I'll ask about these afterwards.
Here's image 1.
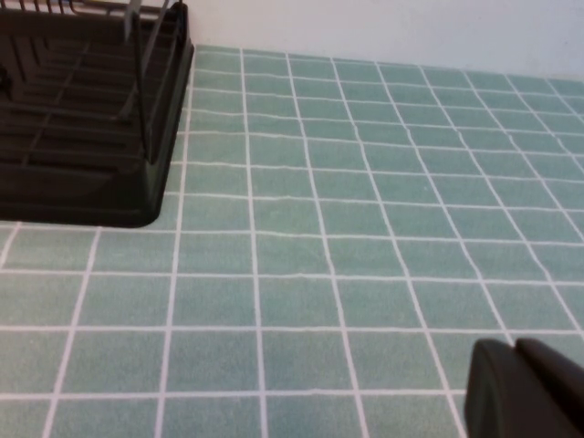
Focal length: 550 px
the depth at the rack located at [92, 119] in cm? 43 centimetres
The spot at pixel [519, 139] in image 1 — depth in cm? 54 centimetres
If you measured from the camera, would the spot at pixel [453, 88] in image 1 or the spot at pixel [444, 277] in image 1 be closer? the spot at pixel [444, 277] in image 1
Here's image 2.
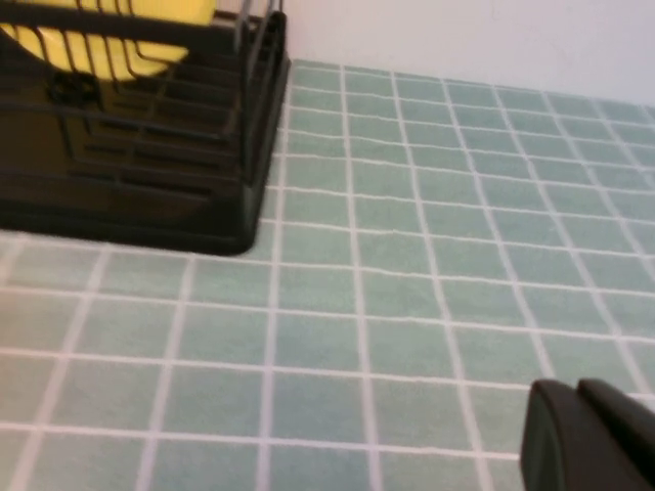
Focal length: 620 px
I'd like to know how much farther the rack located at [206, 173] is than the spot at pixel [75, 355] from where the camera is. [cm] 8 centimetres
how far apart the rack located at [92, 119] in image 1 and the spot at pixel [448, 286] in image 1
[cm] 29 centimetres
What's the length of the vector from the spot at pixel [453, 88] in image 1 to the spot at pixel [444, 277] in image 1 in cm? 30 centimetres
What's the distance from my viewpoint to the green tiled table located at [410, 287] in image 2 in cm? 39 centimetres
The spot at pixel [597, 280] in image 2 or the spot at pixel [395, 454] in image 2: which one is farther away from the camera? the spot at pixel [597, 280] in image 2
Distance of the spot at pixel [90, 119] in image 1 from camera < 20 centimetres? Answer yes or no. no
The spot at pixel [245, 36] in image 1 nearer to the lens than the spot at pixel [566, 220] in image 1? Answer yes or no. no
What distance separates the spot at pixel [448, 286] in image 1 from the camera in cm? 37 centimetres
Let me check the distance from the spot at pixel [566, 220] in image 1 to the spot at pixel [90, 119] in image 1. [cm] 38 centimetres
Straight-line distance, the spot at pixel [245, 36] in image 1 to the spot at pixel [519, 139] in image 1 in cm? 30 centimetres
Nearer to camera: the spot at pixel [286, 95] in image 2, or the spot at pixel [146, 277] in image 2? the spot at pixel [146, 277] in image 2
